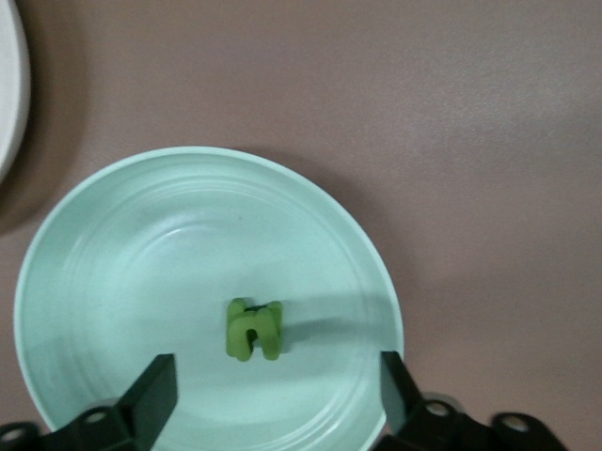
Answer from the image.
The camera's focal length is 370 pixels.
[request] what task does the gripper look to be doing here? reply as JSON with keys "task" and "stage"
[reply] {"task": "picking up or placing a small object", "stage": "jaws open, nothing held"}
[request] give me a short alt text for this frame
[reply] Open gripper above a plate holding a small green object
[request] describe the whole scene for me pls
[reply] A pale green round plate sits on a brownish surface with a small green piece, shaped a bit like a letter, resting on it. Two black gripper jaws come in from the bottom edge, and part of a white rounded object shows at the left edge.
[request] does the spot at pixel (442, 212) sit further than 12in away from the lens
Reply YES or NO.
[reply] NO
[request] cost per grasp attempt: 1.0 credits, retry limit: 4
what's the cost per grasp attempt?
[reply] Each grasp attempt costs 1.0 credits.
